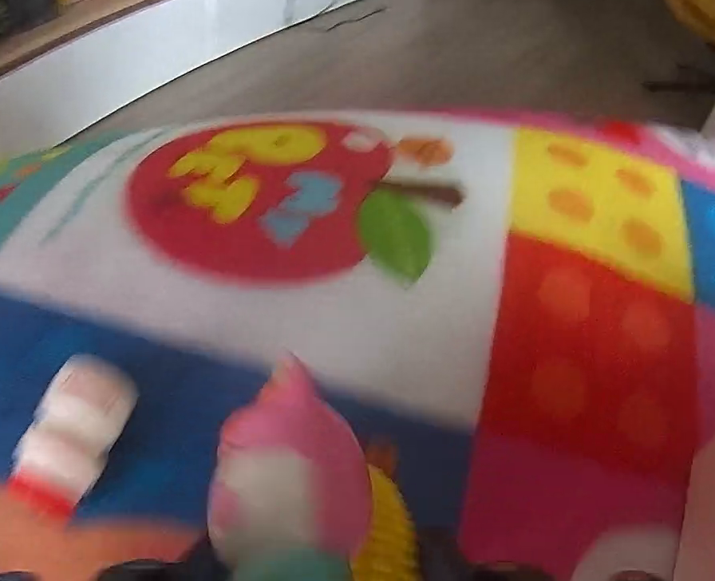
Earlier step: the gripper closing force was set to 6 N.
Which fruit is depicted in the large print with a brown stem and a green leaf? An apple.
Give me the range from the camera to the spot at pixel (539, 381). 8.0 inches
From the camera's point of view, which is nearer: the colourful mat @ (586, 337) or the yellow ribbed toy @ (385, 577)? the yellow ribbed toy
Checking: how far is the spot at pixel (92, 433) from my camera right now? 5.9 inches
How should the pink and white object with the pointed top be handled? It should be grasped gently around its rounded body rather than by its pointed tip.
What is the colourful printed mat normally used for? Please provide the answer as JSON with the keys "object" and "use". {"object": "colourful printed mat", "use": "providing a soft surface for children to play on"}
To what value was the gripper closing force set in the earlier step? The gripper closing force was set to 6 N.
